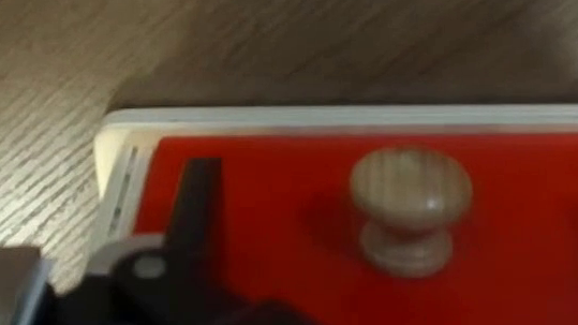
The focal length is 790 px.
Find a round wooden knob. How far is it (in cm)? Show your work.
Pixel: (409, 181)
Edge pixels: (410, 147), (410, 277)
Size in pixels = 277 - 147 = 130 px
Physical size ≈ 2.6 cm
Depth = focal length * physical size / size in pixels = 790 * 2.6 / 130 = 15.8 cm
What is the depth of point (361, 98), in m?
0.213
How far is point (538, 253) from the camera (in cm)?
16.2
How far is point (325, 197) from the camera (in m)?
0.177
